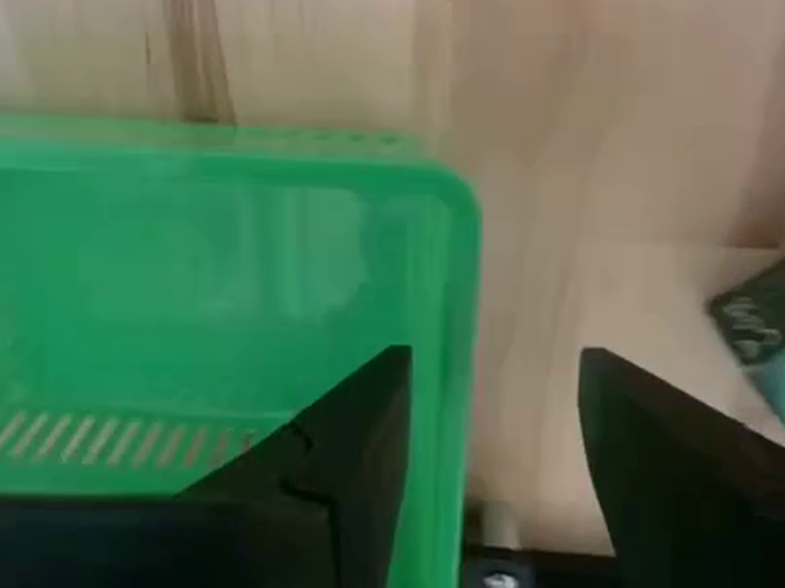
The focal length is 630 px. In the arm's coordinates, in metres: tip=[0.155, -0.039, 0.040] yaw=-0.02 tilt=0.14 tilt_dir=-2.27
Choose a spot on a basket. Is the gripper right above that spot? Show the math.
Basket: pixel (121, 281)
Where the gripper would land: (507, 242)
Error right in the image: about -0.102 m
Error up in the image: about -0.013 m
Image right, in the arm's axes = (cos(yaw), sin(yaw)) = (cos(-0.02), sin(-0.02)) = (1.000, -0.020)
Image up, in the arm's axes = (-sin(yaw), cos(yaw)) = (0.020, 1.000)
Move = error right * image right + error up * image up = -0.102 * (1.000, -0.020) + (-0.013) * (0.020, 1.000) = (-0.102, -0.011) m
New position = tip + move = (0.155, -0.039) + (-0.102, -0.011) = (0.053, -0.050) m
Length of the move = sqrt((-0.102)^2 + (-0.011)^2) = 0.103 m
Lined up (within 0.02 m)? 0.103 >= 0.02, so no
